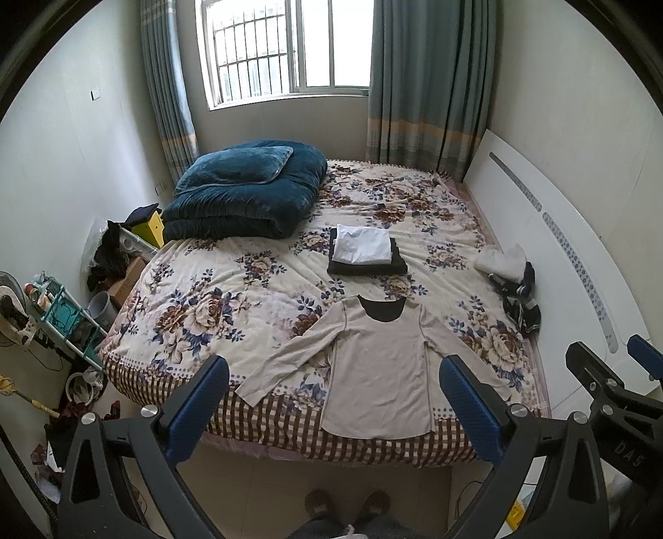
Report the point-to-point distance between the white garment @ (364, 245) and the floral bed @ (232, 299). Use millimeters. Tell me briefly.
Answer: Around 611 millimeters.
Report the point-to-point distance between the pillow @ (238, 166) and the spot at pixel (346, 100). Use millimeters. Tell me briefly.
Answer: Around 1077 millimeters.
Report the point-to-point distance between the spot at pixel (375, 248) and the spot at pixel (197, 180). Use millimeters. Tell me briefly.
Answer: Around 1103 millimeters.
